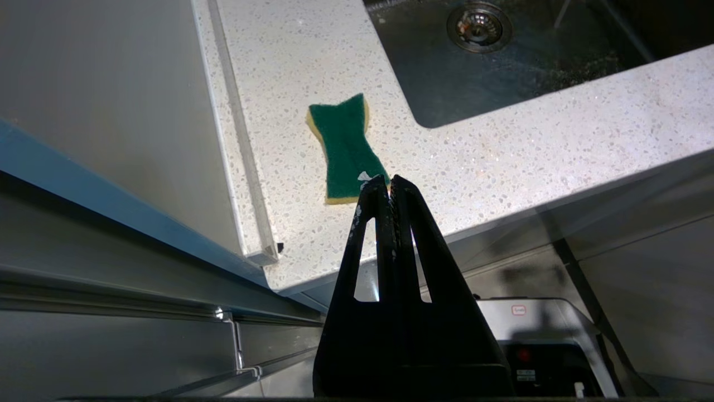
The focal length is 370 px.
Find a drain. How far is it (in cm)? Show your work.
Position in the image: (479, 27)
Edges: (447, 27), (511, 27)
Apparent size = 511 − 447 = 64 px
Real size ≈ 11.8 cm
Distance = focal length × real size ÷ apparent size = 370 × 11.8 ÷ 64 = 68.2 cm
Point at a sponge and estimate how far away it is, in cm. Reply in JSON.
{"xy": [336, 120], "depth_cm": 33.0}
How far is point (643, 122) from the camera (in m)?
0.335
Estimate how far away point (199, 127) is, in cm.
24.5
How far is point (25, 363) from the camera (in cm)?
13.4
